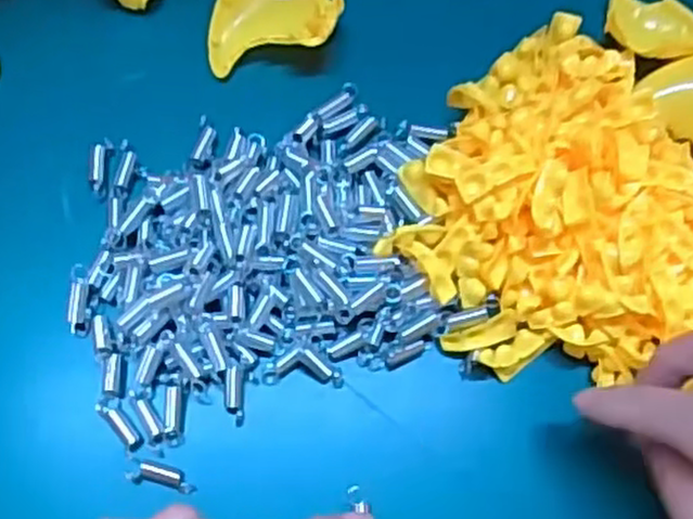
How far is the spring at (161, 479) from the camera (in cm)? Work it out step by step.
Opposite edges: (129, 472), (195, 487)
Real size ≈ 2.6 cm
Size in pixels = √((195 − 129)² + (487 − 472)²) = 68 px
Focal length ≈ 780 px
Distance from the camera = focal length × real size ÷ size in pixels = 780 × 2.6 ÷ 68 = 29.8 cm
